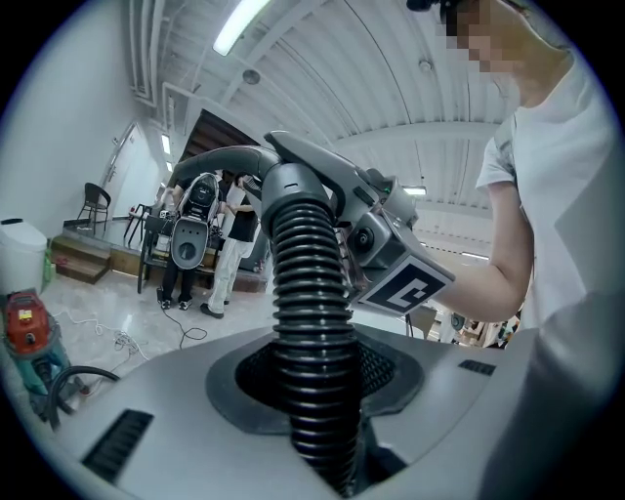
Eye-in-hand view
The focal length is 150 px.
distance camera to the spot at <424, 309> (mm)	2233
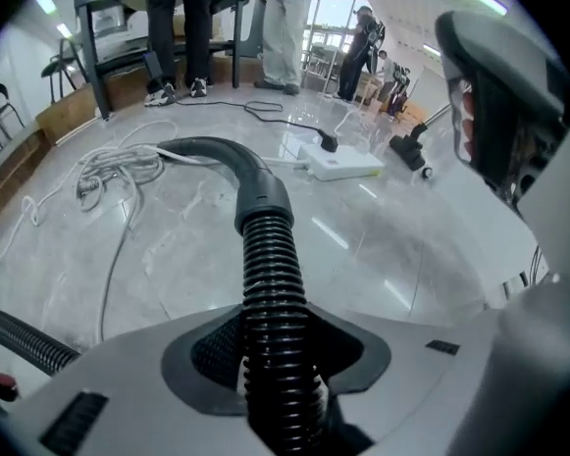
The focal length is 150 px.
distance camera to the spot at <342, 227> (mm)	230
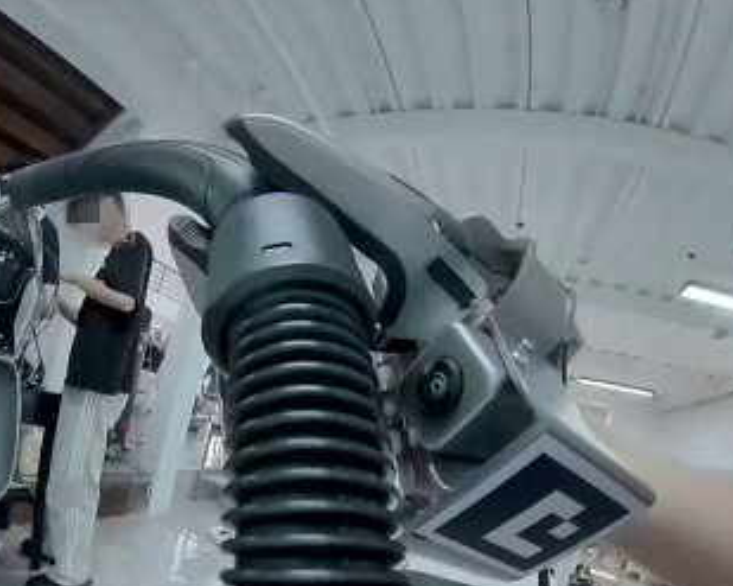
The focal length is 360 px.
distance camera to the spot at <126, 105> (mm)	2042
